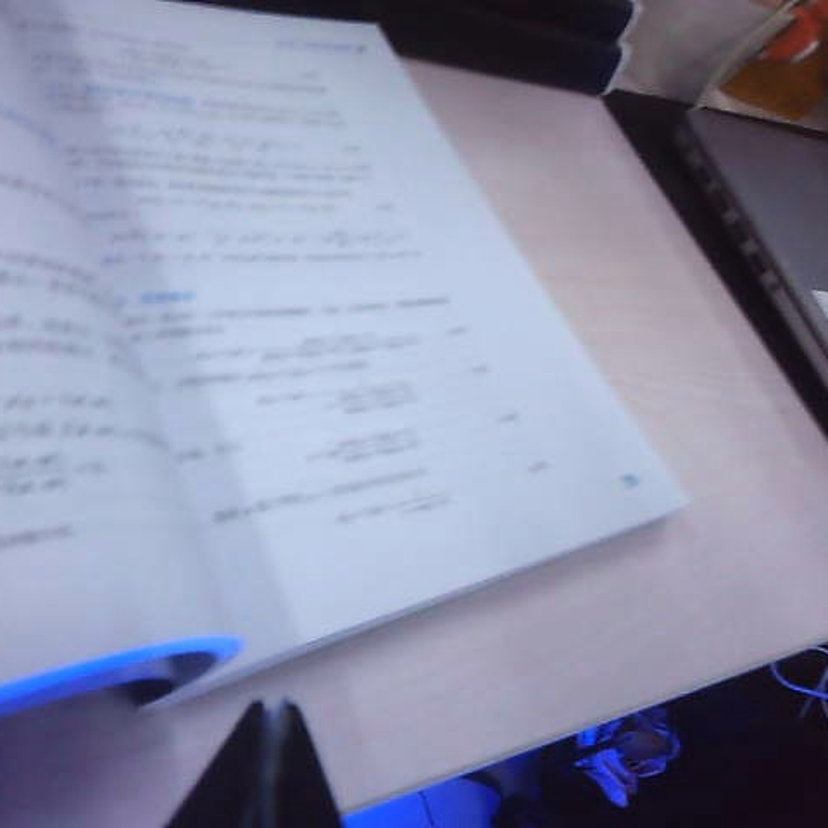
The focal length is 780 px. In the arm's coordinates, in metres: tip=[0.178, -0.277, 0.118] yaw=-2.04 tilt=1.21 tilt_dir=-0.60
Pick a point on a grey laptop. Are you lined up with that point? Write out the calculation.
Grey laptop: pixel (799, 240)
Where the gripper would land if it went straight down: below the picture
Offset right in the picture ≈ 0.273 m
Offset up in the picture ≈ 0.296 m
Picture right, in the arm's axes = (cos(yaw), sin(yaw)) = (cos(-2.04), sin(-2.04)) = (-0.452, -0.892)
Picture up, in the arm's axes = (-sin(yaw), cos(yaw)) = (0.892, -0.452)
Move = offset right · picture right + offset up · picture up = 0.273 · (-0.452, -0.892) + 0.296 · (0.892, -0.452) = (0.141, -0.377) m
Goal = tip + move = (0.178, -0.277) + (0.141, -0.377) = (0.319, -0.654) m
Length of the move = √(0.141² + (-0.377)²) = 0.403 m
Lined up (within 0.02 m)? 0.403 ≥ 0.02, so no
